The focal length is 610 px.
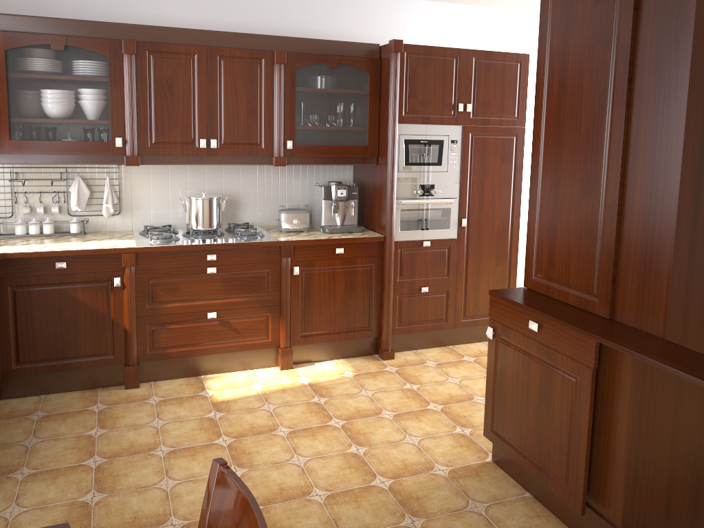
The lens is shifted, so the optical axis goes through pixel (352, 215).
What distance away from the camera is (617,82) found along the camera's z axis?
7.06 feet

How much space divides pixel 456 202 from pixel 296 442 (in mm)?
1948

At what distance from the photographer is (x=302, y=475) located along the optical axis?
8.54 feet

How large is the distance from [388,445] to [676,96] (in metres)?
1.94

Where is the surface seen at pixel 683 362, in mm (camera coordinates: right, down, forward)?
(987, 438, 1809)

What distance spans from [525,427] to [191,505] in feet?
4.44

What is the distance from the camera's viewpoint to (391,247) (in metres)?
3.88

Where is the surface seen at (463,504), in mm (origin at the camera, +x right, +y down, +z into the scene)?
(444, 1151, 2416)

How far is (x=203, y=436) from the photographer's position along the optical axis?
292cm

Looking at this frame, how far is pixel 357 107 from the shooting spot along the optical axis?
12.7 ft

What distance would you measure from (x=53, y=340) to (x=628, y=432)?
2.84 m

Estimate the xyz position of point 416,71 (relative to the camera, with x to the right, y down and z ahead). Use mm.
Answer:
(414, -914, 3870)

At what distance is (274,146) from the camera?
3.71 meters

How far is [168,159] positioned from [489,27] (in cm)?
267

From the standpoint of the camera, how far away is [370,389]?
11.5ft

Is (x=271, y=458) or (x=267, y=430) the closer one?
(x=271, y=458)

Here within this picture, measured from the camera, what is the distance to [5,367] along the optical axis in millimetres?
3226

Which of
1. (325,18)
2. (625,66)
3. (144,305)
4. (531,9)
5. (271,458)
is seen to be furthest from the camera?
(531,9)

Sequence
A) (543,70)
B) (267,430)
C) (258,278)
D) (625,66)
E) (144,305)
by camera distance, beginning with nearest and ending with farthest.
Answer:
1. (625,66)
2. (543,70)
3. (267,430)
4. (144,305)
5. (258,278)

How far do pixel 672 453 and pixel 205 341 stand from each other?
8.13 ft

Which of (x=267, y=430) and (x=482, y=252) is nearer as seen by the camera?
(x=267, y=430)

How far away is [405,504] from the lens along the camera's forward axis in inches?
94.8

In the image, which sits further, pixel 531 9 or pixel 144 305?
pixel 531 9
